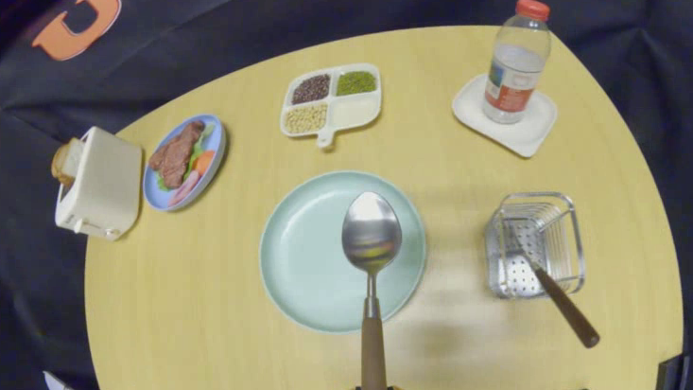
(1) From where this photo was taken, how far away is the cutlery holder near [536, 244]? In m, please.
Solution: ~0.295 metres.
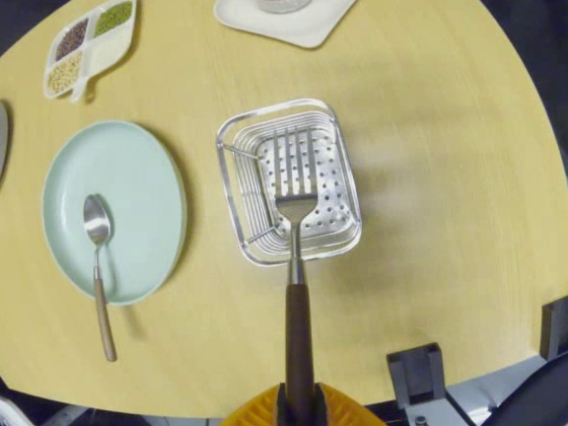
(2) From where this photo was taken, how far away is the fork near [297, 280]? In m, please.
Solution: ~0.150 metres.
